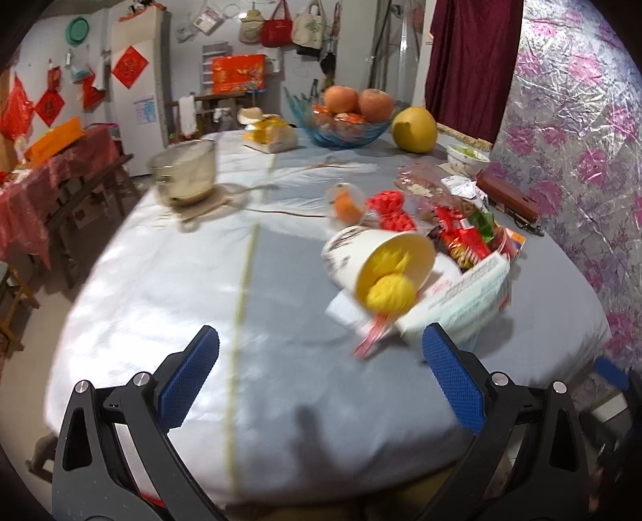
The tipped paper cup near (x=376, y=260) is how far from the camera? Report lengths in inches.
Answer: Around 6.8 inches.
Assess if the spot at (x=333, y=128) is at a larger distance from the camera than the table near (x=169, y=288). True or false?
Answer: true
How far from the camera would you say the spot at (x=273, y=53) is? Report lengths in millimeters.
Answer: It's about 1621 millimeters away.
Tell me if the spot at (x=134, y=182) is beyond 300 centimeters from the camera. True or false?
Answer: false
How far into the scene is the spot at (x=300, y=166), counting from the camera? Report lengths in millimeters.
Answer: 441 millimeters.
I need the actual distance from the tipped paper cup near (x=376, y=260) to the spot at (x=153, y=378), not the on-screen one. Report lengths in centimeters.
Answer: The distance is about 15.1 centimeters.
